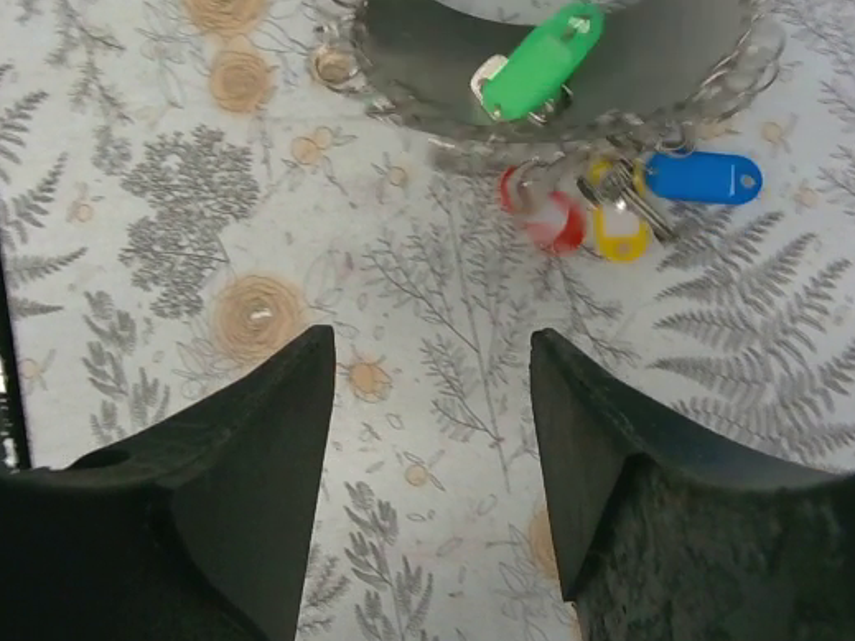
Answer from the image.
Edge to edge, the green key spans 2 centimetres.
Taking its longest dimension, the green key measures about 6 centimetres.
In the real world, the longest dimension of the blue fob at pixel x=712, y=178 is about 5 centimetres.
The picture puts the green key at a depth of 24 centimetres.
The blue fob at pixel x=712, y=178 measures 2 centimetres across.
